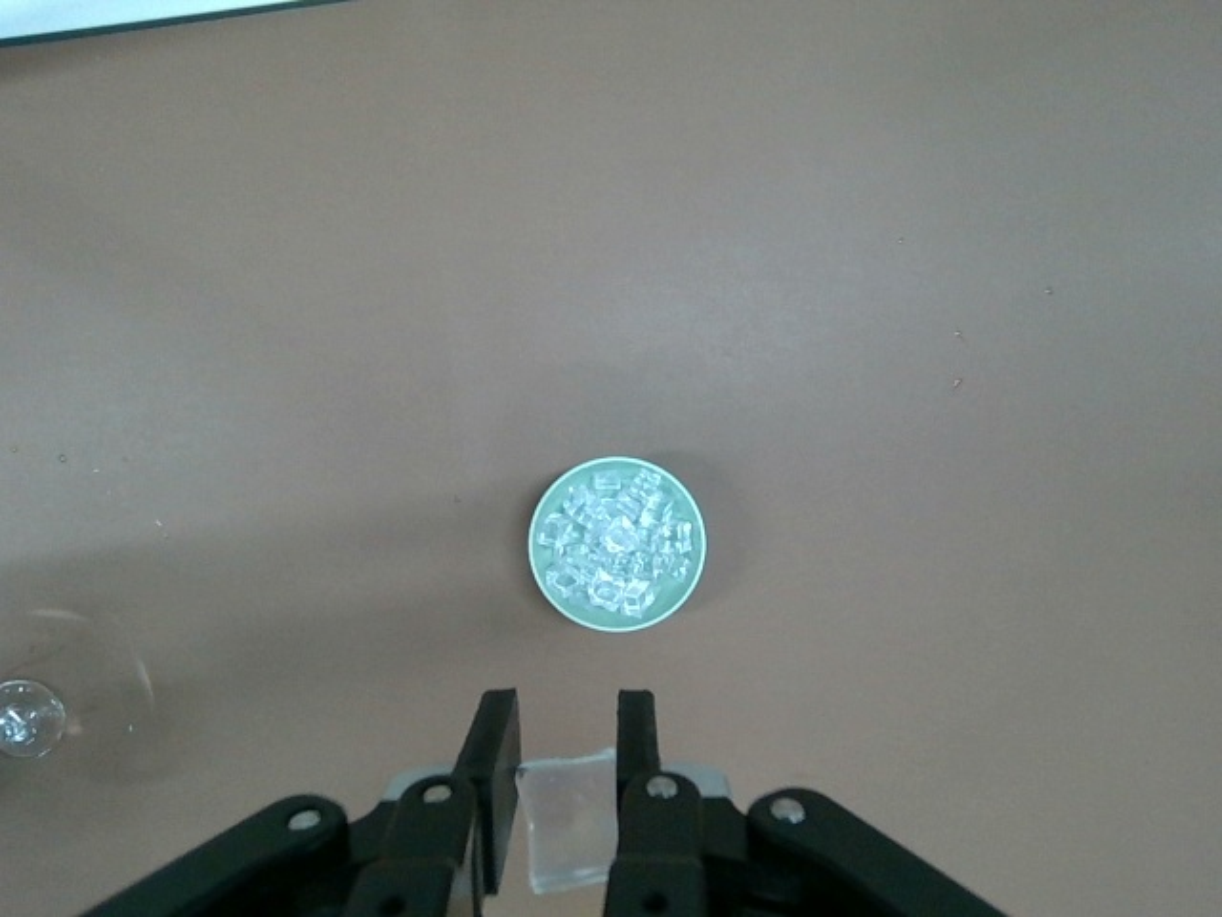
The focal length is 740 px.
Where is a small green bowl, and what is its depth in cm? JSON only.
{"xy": [673, 593], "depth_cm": 57.0}
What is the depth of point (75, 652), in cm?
62.0
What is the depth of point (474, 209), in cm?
58.8
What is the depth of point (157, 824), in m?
0.633
